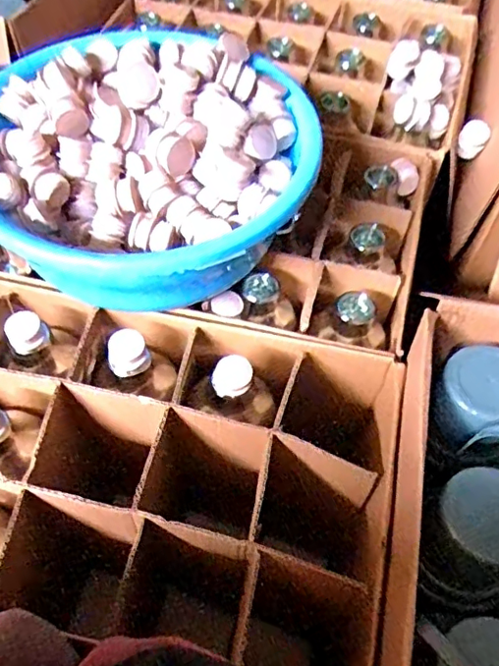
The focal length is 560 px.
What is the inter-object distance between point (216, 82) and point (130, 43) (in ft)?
0.408

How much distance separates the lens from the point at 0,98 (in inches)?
25.83

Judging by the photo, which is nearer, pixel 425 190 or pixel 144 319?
pixel 144 319

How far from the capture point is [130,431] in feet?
2.018

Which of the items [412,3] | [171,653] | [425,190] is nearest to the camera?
[171,653]

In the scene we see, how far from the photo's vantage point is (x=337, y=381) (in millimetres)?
675

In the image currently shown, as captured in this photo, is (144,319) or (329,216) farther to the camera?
(329,216)

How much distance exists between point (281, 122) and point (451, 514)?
45.1cm

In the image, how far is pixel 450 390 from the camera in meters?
0.581

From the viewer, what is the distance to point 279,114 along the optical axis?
667 mm

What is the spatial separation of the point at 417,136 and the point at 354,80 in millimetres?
159

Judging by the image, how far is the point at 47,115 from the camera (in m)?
0.651

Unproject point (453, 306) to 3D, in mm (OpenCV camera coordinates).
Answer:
(211, -23, 601)

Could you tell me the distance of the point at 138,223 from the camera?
23.51 inches

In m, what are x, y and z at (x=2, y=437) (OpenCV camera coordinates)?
(-0.256, 0.110, 0.564)

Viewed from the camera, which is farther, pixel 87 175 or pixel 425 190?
pixel 425 190

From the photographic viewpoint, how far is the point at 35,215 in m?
0.589

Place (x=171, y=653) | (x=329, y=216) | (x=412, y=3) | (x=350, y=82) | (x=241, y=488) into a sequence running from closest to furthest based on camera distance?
(x=171, y=653) → (x=241, y=488) → (x=329, y=216) → (x=350, y=82) → (x=412, y=3)

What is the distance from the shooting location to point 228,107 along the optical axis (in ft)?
2.072

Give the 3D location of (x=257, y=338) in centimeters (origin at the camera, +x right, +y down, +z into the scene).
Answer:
(0.9, 0.9, 64.3)

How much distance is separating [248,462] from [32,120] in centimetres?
45.0

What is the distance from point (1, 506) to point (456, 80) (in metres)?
0.897

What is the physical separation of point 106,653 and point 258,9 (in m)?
1.074
